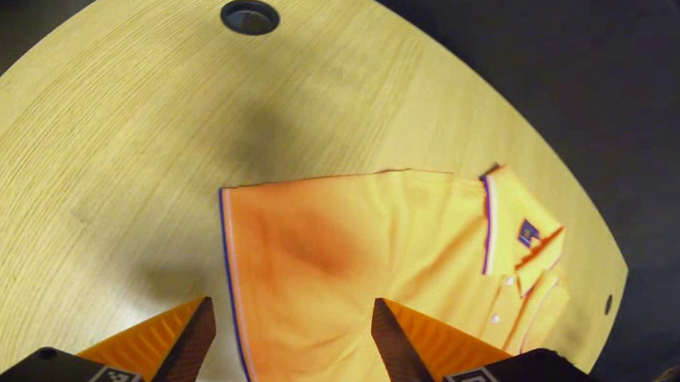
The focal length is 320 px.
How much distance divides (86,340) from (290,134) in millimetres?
233

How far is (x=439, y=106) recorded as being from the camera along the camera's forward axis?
320 millimetres

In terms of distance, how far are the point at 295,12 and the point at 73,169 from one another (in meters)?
0.279

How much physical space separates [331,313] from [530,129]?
402 millimetres

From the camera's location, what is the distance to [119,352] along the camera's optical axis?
77 mm

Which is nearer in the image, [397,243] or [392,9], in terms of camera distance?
[397,243]

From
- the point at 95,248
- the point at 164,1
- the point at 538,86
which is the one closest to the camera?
the point at 95,248

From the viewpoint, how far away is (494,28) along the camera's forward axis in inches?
11.48

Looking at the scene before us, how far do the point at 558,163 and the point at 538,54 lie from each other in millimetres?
213

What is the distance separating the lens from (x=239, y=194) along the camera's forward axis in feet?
0.665

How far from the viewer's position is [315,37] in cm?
27.9

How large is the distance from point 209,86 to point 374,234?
0.187 m

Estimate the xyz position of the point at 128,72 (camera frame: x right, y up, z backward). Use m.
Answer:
(-0.167, 0.108, -0.189)

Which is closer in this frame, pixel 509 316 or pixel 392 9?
pixel 509 316

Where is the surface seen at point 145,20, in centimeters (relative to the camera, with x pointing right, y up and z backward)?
(-17.6, 18.2, -20.4)

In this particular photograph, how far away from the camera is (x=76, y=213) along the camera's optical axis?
15.0 centimetres

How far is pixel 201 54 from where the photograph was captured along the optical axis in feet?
0.725

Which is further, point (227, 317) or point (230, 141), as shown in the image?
point (230, 141)

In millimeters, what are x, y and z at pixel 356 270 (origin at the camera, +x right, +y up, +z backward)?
(14, -67, -223)

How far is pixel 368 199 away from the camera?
24.5cm

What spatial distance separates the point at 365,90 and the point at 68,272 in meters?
0.303

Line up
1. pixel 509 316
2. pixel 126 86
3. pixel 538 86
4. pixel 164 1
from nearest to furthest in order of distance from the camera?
pixel 126 86 → pixel 164 1 → pixel 509 316 → pixel 538 86

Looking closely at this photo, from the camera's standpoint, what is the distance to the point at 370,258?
23.1cm
